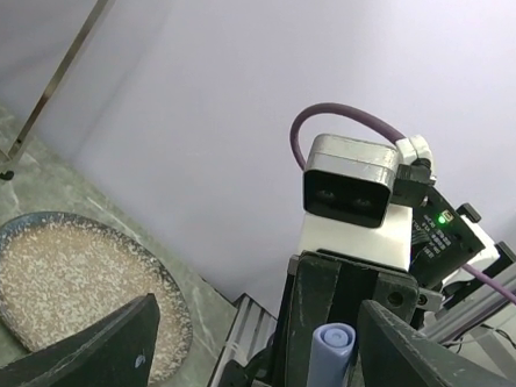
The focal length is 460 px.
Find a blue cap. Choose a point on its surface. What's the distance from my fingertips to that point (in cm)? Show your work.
Where the fingertips would meet: pixel (258, 308), depth: about 14.9 cm
Blue cap: pixel (332, 341), depth: about 12.7 cm
Ahead = object depth - fingertip depth = 12.7 - 14.9 = -2.2 cm
Right of the fingertips: about 2.2 cm
Down from the fingertips: about 0.7 cm
Distance = sqrt(ahead^2 + right^2 + down^2) = sqrt((-2.2)^2 + 2.2^2 + 0.7^2) = 3.2 cm
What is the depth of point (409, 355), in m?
0.096
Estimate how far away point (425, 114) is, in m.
0.696
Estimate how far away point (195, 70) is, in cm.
70.9
